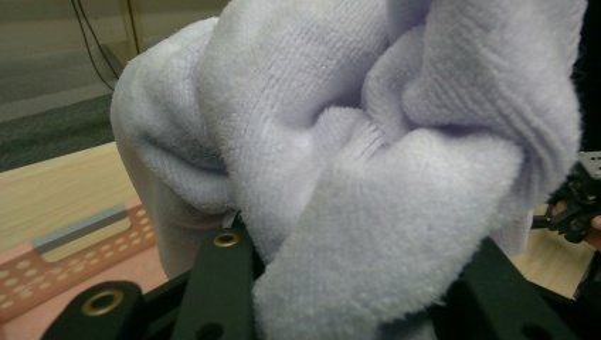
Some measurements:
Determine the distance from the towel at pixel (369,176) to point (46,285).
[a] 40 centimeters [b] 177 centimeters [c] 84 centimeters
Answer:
a
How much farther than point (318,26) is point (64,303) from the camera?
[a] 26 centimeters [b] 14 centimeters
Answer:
a
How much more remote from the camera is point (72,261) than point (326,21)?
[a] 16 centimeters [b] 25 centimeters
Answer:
b
